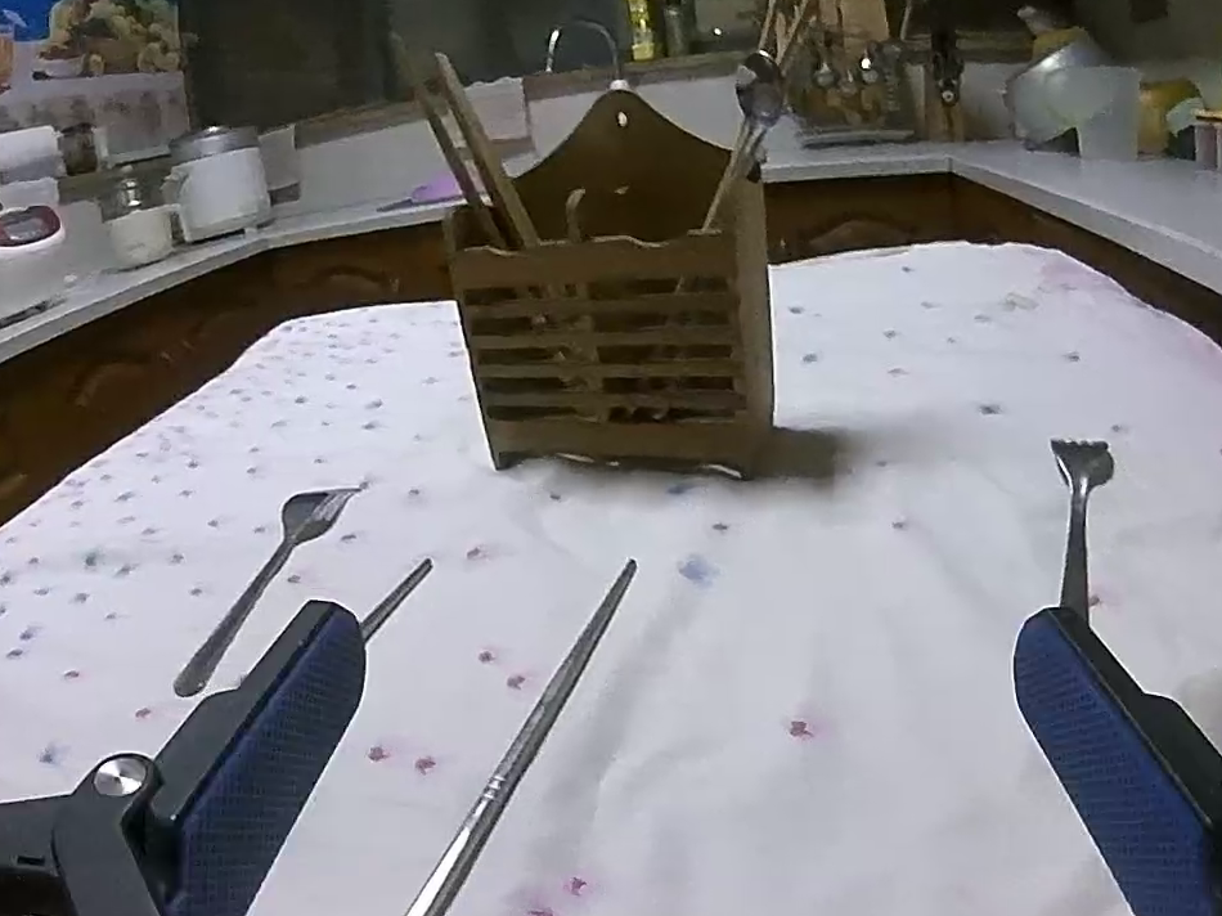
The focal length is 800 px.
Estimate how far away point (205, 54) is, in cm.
209.0
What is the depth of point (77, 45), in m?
1.560
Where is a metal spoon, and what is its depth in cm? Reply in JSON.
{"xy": [306, 516], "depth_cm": 36.2}
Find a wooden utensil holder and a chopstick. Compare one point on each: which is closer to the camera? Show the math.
Wooden utensil holder: pixel (614, 348), depth ≈ 37.2 cm
Chopstick: pixel (427, 899), depth ≈ 16.0 cm
Comparison: 16.0 < 37.2
Answer: chopstick
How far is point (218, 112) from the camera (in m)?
2.143
